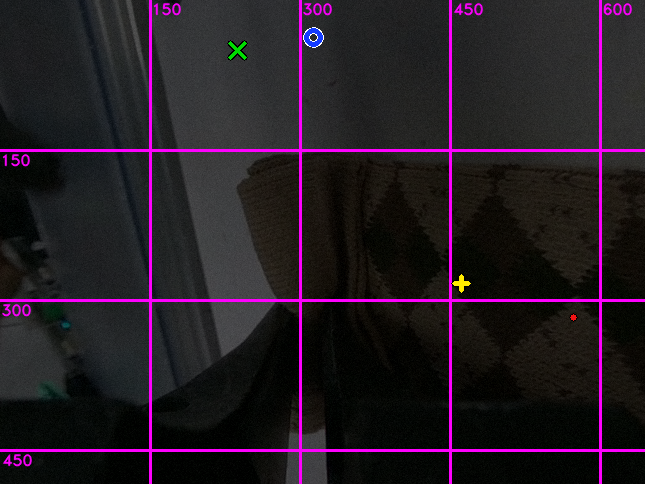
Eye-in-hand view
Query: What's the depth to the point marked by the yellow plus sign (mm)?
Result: Approx. 111 millimeters.
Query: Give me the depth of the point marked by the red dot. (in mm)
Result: Approx. 92 millimeters.
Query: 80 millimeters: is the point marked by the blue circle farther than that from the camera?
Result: Yes.
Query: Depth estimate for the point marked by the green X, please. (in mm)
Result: Approx. 177 millimeters.
